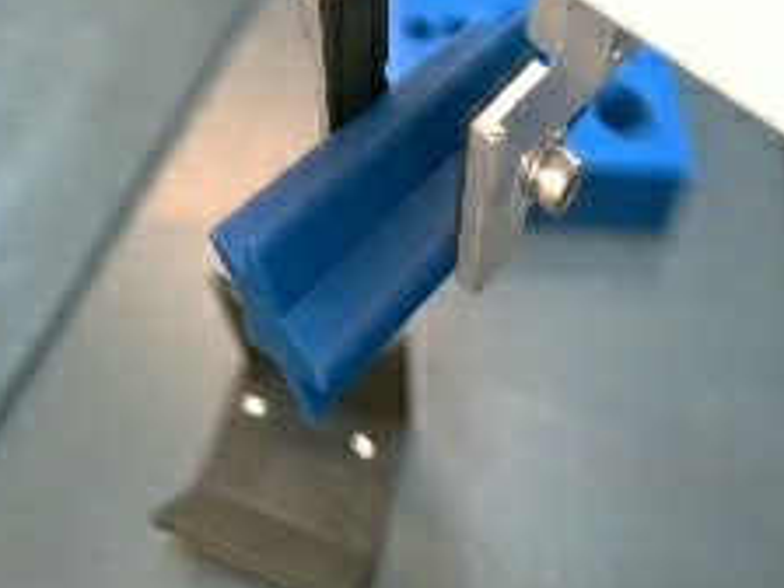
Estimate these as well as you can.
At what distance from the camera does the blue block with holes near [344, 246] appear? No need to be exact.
around 13 cm

